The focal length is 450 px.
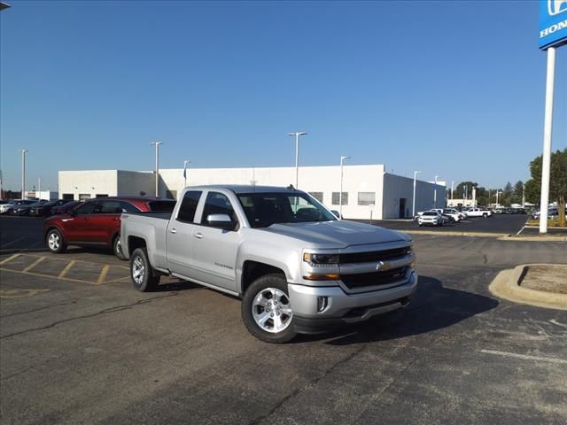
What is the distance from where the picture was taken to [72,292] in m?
8.12

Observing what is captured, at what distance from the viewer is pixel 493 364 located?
182 inches

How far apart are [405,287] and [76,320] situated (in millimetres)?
4537

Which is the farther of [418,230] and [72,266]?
[418,230]

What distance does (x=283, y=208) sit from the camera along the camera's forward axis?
20.8 feet

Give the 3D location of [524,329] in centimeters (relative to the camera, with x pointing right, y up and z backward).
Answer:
(312, -152, -580)

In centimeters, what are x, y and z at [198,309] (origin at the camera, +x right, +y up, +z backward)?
(-131, -150, -689)

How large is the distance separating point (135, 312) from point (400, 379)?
4.20 m

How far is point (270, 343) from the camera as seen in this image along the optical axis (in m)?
5.23

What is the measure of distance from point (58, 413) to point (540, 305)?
679 centimetres

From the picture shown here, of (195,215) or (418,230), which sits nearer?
(195,215)

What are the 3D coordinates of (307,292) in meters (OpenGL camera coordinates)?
(0.25, -0.84, -4.66)

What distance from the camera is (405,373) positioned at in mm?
4379

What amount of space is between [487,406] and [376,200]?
5148 centimetres

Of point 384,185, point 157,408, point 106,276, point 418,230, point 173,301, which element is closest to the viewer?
point 157,408

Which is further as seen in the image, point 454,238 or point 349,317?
point 454,238

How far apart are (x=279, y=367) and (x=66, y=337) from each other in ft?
9.44

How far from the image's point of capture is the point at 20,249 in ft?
47.6

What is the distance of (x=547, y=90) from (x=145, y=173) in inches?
2134

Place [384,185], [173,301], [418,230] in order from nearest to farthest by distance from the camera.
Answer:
1. [173,301]
2. [418,230]
3. [384,185]

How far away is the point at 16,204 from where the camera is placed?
41844 mm

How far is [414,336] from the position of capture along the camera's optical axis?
550 cm

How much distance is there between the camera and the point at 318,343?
17.3 ft
